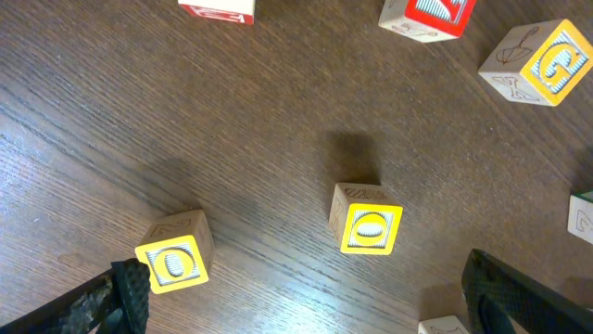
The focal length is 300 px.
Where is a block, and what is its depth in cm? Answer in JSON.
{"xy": [538, 64], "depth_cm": 14.5}
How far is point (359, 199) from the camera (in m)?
0.163
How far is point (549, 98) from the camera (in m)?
0.151
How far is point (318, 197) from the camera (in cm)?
18.7
